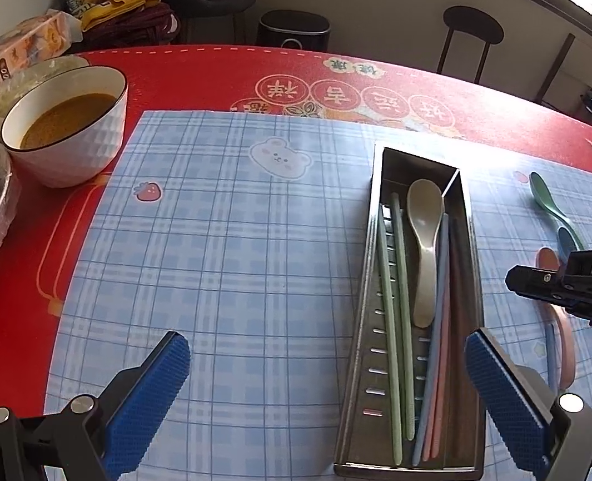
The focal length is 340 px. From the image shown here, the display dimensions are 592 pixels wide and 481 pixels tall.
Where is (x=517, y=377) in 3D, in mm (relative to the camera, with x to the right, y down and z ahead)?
(60, 39, 75)

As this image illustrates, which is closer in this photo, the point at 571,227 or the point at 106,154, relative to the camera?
the point at 106,154

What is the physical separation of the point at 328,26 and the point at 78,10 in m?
0.76

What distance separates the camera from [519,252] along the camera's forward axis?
31.1 cm

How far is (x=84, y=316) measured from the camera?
22.7 cm

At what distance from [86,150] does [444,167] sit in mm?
346

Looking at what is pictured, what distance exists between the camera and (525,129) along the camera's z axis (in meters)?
0.48

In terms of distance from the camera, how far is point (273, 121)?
0.39 meters

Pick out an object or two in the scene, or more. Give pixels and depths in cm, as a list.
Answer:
- red tablecloth (217,70): 44.7 cm
- stool (472,31): 97.2 cm
- steel utensil tray (471,254): 25.2 cm
- bin (294,29): 91.4 cm
- blue chopstick (433,354): 23.5 cm
- beige spoon (425,243): 28.2 cm

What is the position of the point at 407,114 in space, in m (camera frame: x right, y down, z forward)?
(0.151, -0.174, 0.433)

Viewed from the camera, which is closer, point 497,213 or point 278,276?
point 278,276

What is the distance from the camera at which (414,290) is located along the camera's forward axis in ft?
0.89

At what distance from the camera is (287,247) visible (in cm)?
28.5

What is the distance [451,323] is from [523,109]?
1.740 ft

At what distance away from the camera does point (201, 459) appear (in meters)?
0.18

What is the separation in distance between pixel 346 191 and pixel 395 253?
81 mm

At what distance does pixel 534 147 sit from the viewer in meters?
0.45

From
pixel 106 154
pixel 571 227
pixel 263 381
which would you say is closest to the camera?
pixel 263 381
